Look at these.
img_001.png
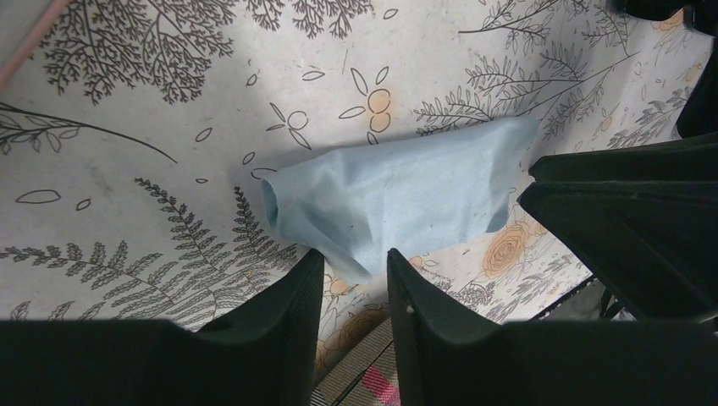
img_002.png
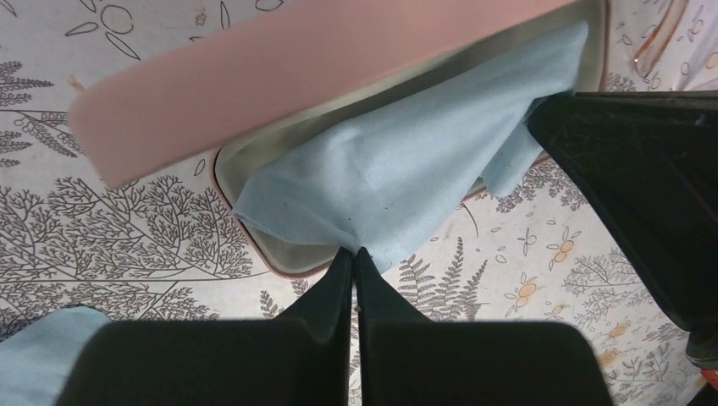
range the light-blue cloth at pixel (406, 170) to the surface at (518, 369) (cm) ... 11.0
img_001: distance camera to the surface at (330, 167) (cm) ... 12.8
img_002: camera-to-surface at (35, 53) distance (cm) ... 10.6
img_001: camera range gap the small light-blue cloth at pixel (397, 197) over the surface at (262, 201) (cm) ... 2.9
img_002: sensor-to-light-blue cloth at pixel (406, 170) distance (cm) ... 13.8
